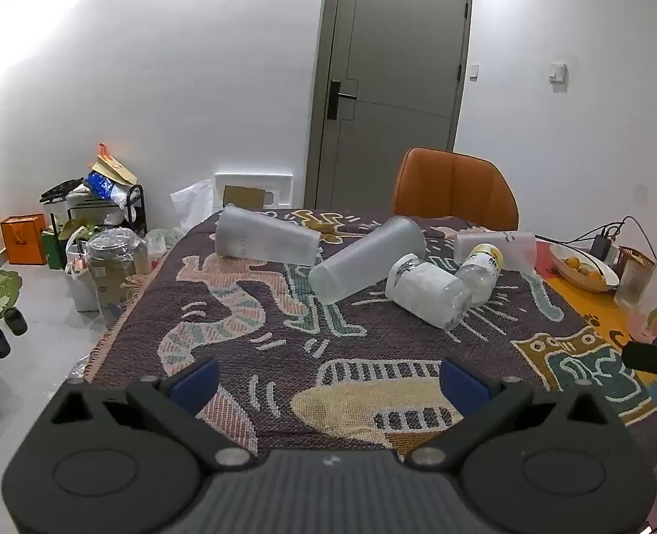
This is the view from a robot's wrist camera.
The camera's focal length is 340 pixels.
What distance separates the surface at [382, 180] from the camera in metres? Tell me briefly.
About 1.96 m from the camera.
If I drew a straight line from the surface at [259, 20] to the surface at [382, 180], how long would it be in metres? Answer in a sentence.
That's roughly 1.20 m.
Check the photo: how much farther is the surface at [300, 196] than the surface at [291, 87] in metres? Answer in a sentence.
My estimate is 0.31 m.
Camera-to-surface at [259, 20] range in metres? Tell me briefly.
Roughly 1.42 m.
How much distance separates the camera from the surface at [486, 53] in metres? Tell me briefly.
Approximately 1.42 m.
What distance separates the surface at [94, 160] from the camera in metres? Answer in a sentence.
The surface at [94, 160] sits about 1.61 m away.
